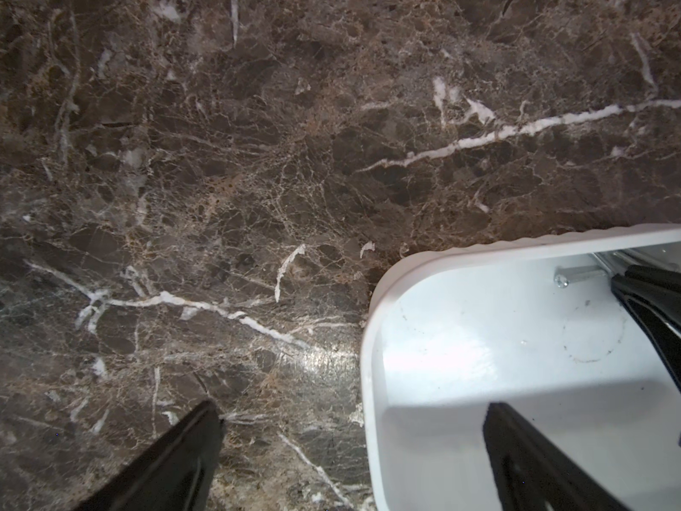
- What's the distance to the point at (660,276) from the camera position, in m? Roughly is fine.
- 0.16 meters
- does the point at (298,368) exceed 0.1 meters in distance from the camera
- yes
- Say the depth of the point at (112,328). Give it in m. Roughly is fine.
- 0.20 meters
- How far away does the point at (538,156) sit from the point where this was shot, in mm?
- 181 millimeters
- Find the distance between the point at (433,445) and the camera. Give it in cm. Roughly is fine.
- 21 centimeters
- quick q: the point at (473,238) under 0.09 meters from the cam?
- no
